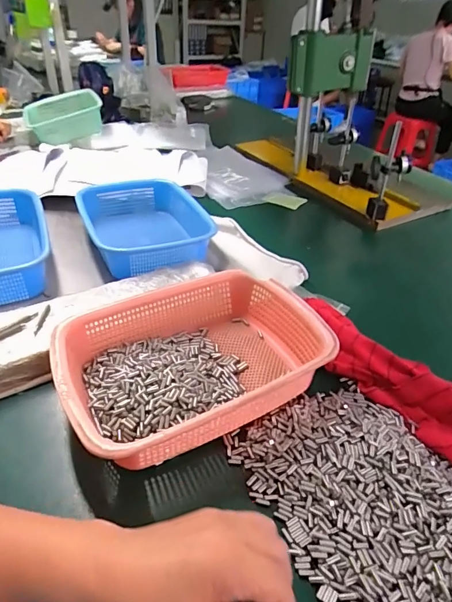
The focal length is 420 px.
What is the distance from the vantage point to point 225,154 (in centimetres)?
119.3

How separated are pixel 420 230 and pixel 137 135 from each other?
2.873 ft

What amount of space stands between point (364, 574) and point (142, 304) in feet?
1.21

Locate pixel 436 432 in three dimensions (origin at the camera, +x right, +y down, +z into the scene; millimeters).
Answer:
(223, 140, 442)

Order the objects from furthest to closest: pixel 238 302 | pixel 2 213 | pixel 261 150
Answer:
pixel 261 150 > pixel 2 213 > pixel 238 302

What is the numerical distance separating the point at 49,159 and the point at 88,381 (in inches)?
29.67

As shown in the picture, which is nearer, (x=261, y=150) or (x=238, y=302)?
(x=238, y=302)

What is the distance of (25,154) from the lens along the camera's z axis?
110.2 centimetres

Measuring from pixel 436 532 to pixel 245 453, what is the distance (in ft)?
0.60

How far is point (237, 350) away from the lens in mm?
558

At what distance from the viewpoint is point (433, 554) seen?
0.35 meters

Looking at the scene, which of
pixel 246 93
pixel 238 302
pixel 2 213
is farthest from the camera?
pixel 246 93

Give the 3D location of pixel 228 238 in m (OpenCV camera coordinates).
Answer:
(0.005, -0.123, 0.821)

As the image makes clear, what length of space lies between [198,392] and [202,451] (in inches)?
2.58

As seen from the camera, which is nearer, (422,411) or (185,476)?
(185,476)

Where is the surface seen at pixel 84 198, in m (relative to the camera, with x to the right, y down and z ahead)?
(-0.275, -0.200, 0.809)

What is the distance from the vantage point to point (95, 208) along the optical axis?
0.83 m

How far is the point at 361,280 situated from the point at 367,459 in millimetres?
458

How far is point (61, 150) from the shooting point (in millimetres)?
1027

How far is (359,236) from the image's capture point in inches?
33.90

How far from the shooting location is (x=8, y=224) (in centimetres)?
78.1

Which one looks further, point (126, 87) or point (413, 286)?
point (126, 87)

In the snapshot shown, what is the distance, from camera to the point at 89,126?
1.17 metres
